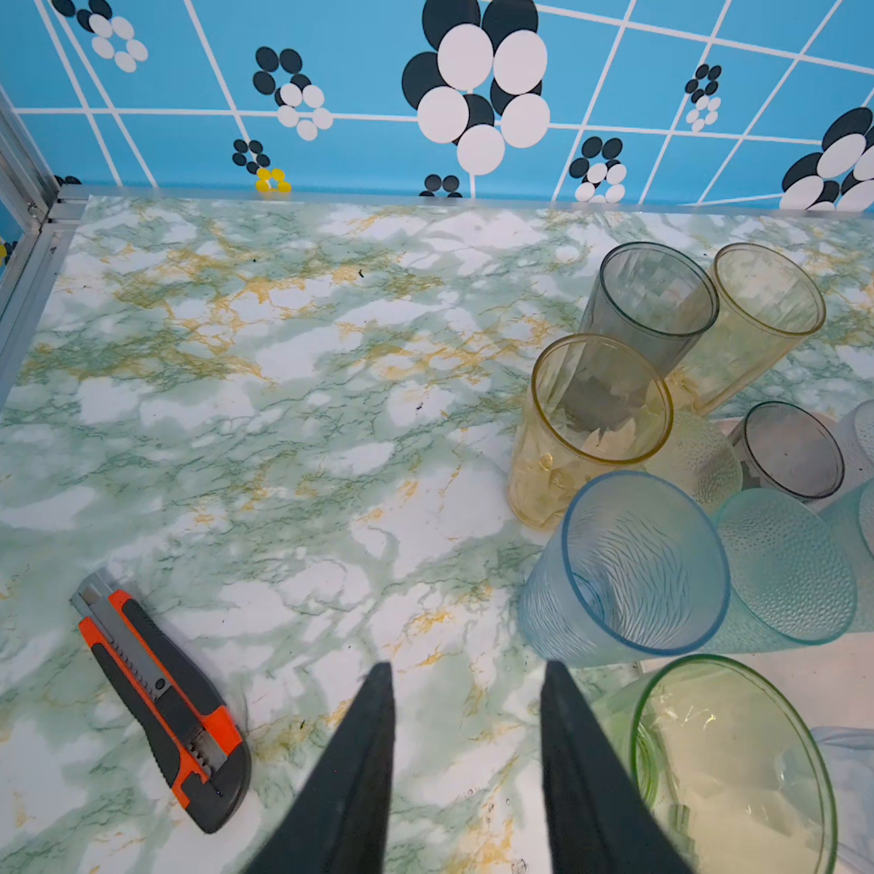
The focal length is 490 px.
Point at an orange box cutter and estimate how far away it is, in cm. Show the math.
Position in the image: (170, 696)
Opposite edges: (96, 571), (234, 810)
Size in the image = √((234 − 96)² + (810 − 571)²) = 276 px
Actual size ≈ 16.6 cm
Distance from the camera = focal length × actual size / size in the image = 490 × 16.6 / 276 = 29.5 cm
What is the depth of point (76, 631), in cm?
31.0
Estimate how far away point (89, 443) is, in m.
0.37
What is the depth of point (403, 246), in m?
0.52
